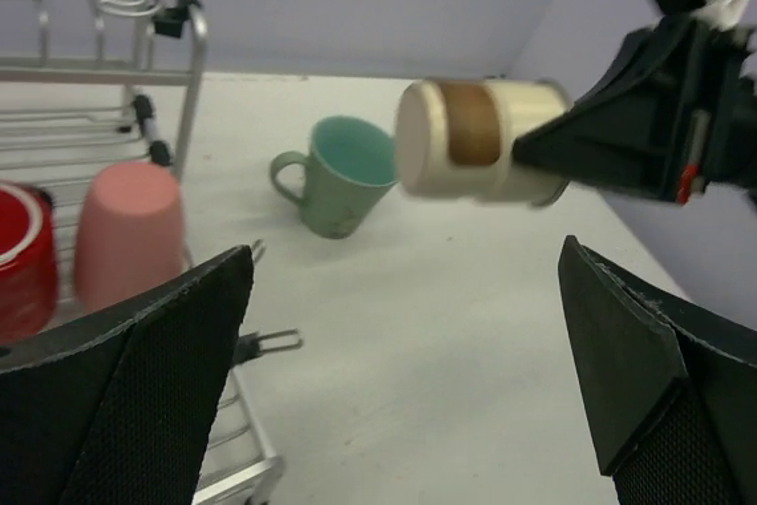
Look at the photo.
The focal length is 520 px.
Q1. Looking down the gripper's axis, how far ahead of the tips is the red mug @ <28, 249>?
A1. 10.0 cm

Q2. From the jaws, how far left or right is the pink cup?
A2. 18.9 cm left

Q3. Should the TCP slide left or right to align with the red mug @ <28, 249>?
A3. Left

Q4. Would the gripper still be short of the pink cup after advancing 6 cm in the direction it points? Return a boolean.
A4. True

